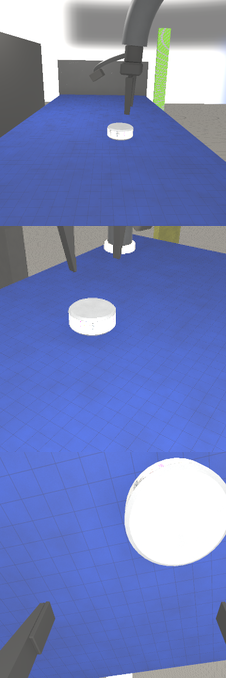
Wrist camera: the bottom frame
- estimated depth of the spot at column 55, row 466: 17.8 cm.
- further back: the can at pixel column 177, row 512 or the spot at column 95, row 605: The spot at column 95, row 605.
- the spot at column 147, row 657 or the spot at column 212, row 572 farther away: The spot at column 147, row 657.
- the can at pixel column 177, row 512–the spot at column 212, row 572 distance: 10.4 cm.
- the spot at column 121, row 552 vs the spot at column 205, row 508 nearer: The spot at column 205, row 508.
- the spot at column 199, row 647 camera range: 29.2 cm.
